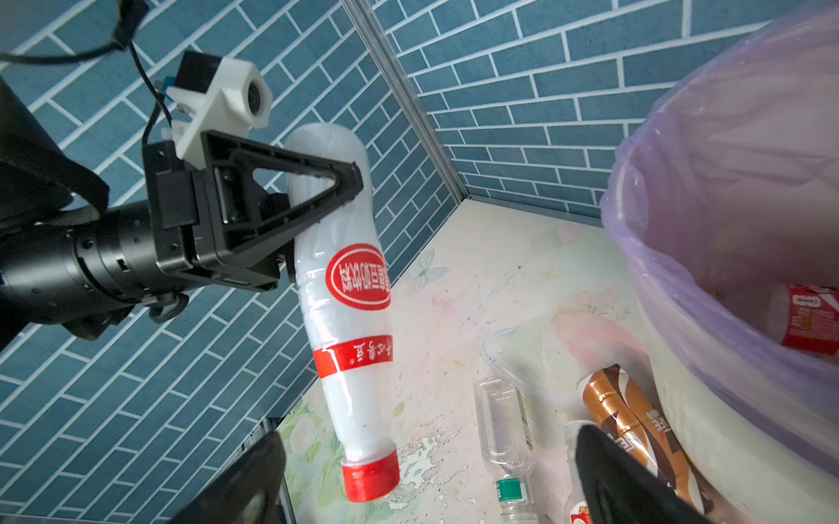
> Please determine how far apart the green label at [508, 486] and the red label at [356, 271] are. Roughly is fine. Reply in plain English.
The actual distance between the green label at [508, 486] and the red label at [356, 271] is close to 32cm.
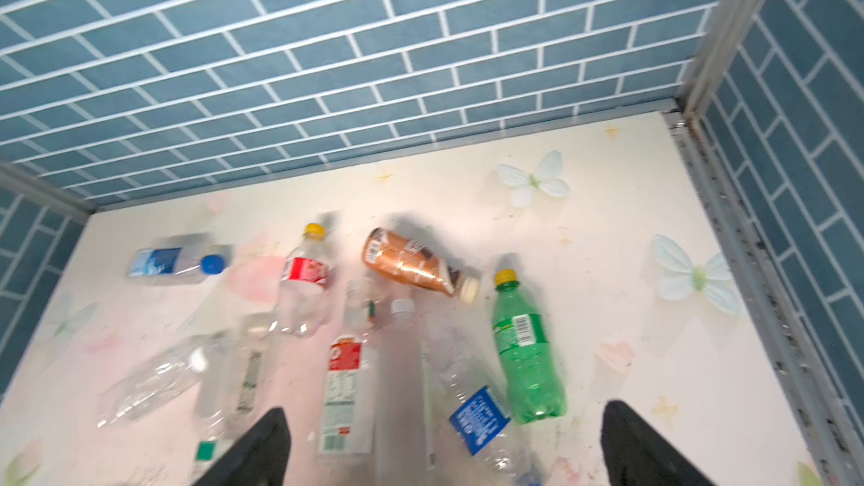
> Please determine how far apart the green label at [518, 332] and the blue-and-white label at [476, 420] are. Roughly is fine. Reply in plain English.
The actual distance between the green label at [518, 332] and the blue-and-white label at [476, 420] is close to 10cm.
